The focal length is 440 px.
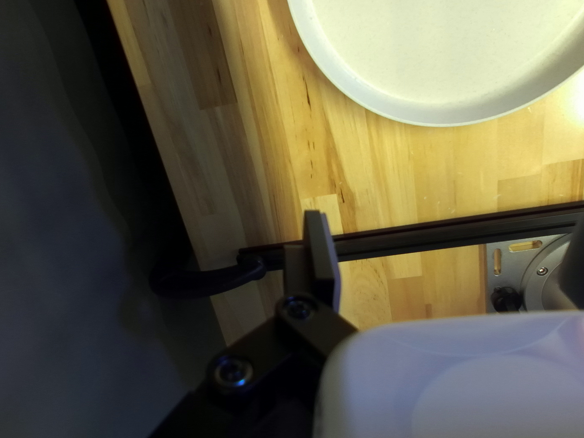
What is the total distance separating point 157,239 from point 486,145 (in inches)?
15.29

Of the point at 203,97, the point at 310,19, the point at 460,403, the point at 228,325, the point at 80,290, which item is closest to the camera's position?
the point at 460,403

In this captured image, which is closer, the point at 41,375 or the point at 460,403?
the point at 460,403

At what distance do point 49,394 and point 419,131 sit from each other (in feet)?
1.260

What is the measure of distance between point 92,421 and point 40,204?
0.207 m

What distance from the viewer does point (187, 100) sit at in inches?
14.89

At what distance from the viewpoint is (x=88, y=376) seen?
39.8cm

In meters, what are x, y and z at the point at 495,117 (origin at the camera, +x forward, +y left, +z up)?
(0.353, -0.160, 0.080)

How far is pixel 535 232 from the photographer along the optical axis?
1.316ft

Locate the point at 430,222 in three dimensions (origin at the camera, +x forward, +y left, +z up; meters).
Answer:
(0.416, -0.129, -0.003)

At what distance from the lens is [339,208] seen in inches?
16.37

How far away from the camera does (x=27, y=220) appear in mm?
357

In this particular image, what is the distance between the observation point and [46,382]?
1.146ft

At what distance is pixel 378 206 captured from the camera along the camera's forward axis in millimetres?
412

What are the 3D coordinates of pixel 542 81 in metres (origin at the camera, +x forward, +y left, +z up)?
(0.344, -0.190, 0.105)

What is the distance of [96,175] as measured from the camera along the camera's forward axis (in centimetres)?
45.4

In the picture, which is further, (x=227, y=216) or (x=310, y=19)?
(x=227, y=216)

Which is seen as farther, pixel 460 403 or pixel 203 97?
pixel 203 97

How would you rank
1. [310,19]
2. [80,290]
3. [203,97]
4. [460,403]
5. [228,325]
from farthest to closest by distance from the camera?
[228,325], [80,290], [203,97], [310,19], [460,403]

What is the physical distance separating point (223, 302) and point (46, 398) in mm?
192

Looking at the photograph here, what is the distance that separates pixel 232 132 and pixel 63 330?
0.233 meters

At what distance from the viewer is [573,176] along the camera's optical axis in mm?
388

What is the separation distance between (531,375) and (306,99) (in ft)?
1.079
